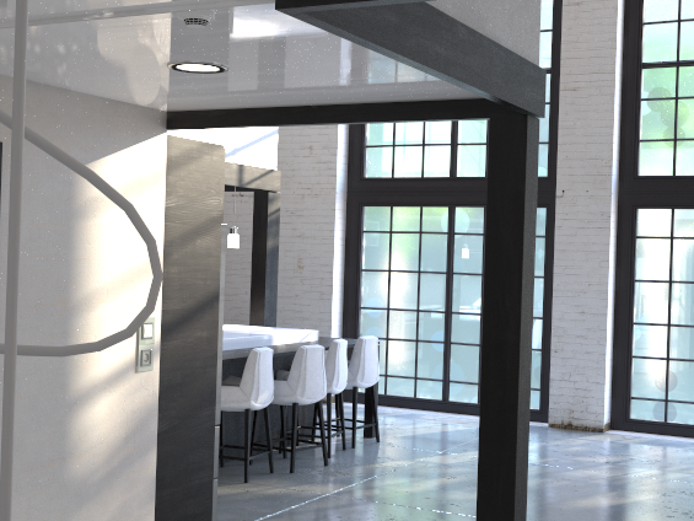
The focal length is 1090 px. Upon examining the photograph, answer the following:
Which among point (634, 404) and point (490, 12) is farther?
point (634, 404)

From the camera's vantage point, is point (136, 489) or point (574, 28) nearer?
point (136, 489)

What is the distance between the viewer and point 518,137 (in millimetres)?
4303

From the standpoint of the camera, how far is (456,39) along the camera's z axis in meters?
3.56

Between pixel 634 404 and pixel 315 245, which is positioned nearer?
pixel 634 404

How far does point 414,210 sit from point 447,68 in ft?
27.6

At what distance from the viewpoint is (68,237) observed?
183 inches

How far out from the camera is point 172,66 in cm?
394

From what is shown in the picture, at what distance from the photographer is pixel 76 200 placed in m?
4.69

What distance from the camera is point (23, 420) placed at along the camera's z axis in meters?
4.45

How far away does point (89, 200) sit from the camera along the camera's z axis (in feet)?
15.6

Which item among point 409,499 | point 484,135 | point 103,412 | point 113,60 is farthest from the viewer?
point 484,135

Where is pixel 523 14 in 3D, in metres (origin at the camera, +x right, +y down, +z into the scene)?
(0.69, -0.96, 4.23)

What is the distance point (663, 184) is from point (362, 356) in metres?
3.59

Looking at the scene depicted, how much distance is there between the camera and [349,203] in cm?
1220

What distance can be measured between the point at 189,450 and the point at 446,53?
2931 millimetres

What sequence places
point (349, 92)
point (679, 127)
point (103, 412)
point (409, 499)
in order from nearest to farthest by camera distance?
1. point (349, 92)
2. point (103, 412)
3. point (409, 499)
4. point (679, 127)

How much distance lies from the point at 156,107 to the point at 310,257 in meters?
7.07

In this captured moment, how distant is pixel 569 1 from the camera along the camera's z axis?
10.8 metres

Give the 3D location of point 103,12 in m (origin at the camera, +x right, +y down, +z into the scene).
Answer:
(-0.70, -0.71, 3.11)

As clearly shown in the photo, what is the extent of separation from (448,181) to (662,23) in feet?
8.72

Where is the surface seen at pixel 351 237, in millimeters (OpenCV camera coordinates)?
(54, -254, 12185)

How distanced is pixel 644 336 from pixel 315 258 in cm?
362
